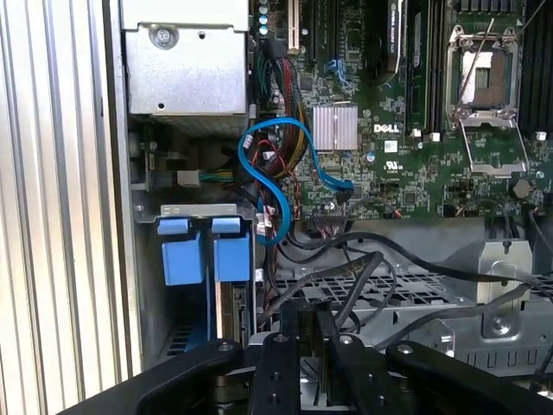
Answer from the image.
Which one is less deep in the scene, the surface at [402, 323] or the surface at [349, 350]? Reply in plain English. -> the surface at [349, 350]
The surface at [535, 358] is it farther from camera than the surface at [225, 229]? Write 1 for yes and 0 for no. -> 1
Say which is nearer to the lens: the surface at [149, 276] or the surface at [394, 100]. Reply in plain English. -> The surface at [149, 276], by the look of it.
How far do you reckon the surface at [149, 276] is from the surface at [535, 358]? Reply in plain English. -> That's roughly 33.5 cm.
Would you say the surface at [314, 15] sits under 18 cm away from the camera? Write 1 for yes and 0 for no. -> 0
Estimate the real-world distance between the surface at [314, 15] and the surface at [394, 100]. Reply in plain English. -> Around 11.3 cm.
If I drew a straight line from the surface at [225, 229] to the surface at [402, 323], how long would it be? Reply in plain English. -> Approximately 17.9 cm.
